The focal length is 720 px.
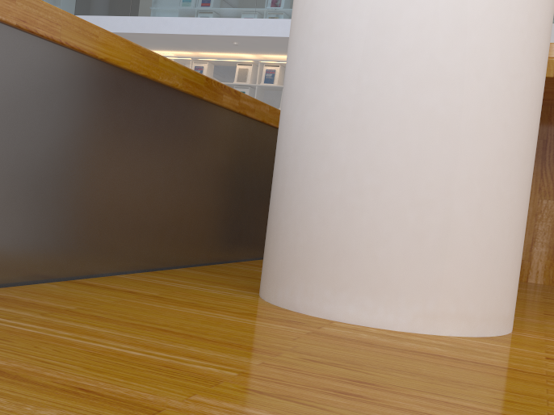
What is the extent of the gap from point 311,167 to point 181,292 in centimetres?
29

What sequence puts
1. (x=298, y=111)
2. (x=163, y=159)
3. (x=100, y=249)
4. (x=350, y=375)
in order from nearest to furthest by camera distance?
1. (x=350, y=375)
2. (x=298, y=111)
3. (x=100, y=249)
4. (x=163, y=159)

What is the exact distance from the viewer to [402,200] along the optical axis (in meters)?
1.03

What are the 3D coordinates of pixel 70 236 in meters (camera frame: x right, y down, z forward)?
(-0.33, 0.05, 1.15)

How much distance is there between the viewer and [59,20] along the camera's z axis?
1051 millimetres

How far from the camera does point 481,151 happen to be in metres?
1.04

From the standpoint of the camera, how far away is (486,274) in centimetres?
106

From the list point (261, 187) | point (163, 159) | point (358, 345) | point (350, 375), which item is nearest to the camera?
point (350, 375)

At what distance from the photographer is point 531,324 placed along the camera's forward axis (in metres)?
1.27

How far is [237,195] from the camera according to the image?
69.6 inches

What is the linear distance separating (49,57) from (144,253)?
1.48 ft

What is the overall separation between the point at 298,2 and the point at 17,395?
84 centimetres

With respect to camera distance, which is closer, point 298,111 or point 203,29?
point 298,111

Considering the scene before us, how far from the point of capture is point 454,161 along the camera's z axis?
1.03 meters

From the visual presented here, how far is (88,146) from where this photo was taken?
3.83 feet

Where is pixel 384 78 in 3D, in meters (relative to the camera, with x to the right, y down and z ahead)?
(0.15, -0.18, 1.04)

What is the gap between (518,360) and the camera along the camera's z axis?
91 centimetres

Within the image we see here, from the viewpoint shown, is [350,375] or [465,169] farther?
[465,169]

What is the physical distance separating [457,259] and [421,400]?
41cm

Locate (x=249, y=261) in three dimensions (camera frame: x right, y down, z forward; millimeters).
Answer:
(-72, 140, 1829)

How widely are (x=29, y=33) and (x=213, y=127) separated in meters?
0.63

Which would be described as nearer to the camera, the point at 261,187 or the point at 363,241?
the point at 363,241

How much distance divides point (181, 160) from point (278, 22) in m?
7.66
